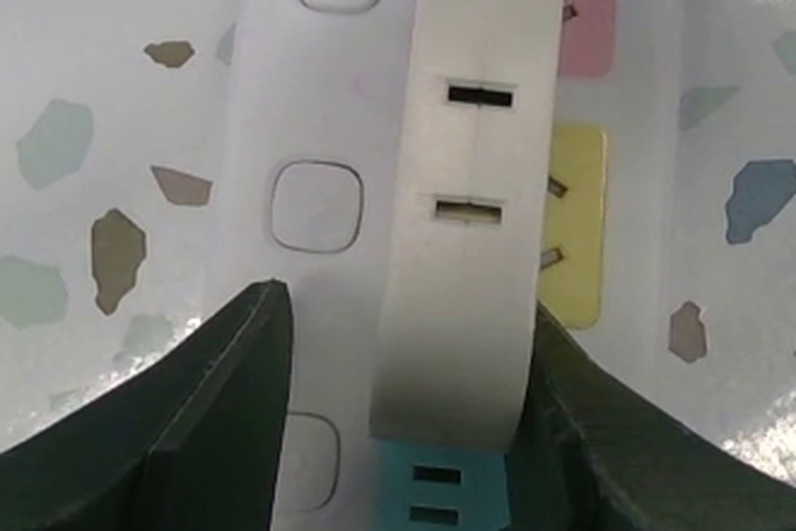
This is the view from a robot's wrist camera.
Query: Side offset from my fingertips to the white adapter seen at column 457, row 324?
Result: Lining my fingers up with the white adapter takes a sideways move of 1.0 cm right.
